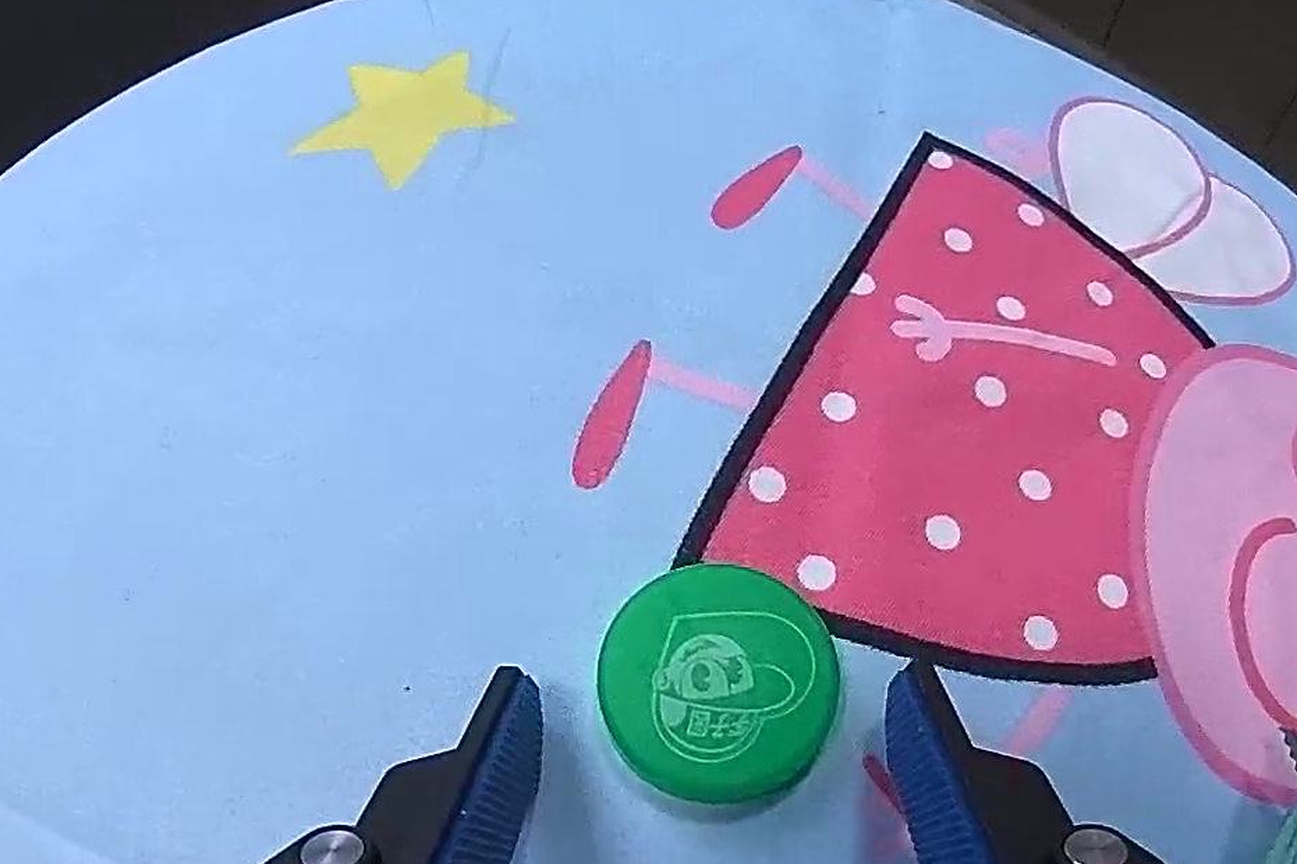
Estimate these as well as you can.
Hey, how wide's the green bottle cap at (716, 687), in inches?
About 1.5 inches

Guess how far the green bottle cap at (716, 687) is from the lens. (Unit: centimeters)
About 12.5 centimeters

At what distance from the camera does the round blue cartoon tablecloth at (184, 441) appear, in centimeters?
About 14.4 centimeters

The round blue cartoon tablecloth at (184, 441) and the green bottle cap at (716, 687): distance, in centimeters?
About 11.3 centimeters

